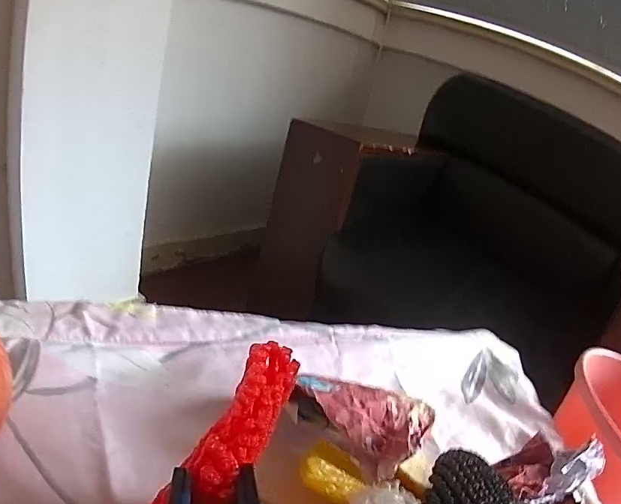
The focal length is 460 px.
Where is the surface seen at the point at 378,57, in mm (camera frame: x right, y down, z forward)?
(286, -753, 1661)

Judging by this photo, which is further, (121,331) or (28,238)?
(28,238)

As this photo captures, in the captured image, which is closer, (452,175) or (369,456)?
(369,456)

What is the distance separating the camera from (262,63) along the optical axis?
51.05 inches

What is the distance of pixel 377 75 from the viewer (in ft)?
5.530

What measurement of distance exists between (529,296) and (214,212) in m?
0.935

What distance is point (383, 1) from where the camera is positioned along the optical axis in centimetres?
150.1

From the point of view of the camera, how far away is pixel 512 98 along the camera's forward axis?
48.65 inches

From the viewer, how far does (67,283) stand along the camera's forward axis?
0.854m

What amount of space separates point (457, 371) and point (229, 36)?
3.651 ft

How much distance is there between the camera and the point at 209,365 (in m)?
0.276

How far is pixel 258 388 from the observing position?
0.454 feet

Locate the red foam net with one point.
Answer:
[235, 433]

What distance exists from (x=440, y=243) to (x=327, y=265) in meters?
0.328

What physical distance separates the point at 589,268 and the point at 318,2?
1049mm

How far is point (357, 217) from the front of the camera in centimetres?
98.7

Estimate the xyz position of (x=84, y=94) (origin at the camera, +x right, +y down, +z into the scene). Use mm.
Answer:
(-374, -301, 720)

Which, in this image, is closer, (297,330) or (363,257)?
(297,330)
